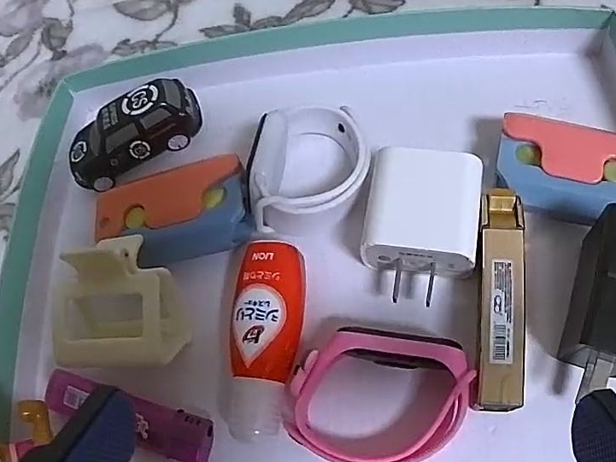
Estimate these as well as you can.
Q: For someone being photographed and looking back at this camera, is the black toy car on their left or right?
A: Right.
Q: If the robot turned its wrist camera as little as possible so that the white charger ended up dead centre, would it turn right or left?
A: Right.
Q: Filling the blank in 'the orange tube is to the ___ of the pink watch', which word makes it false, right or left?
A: Right.
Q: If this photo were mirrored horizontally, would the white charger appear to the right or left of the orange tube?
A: Left.
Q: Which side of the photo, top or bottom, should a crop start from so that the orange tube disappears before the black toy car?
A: Bottom.
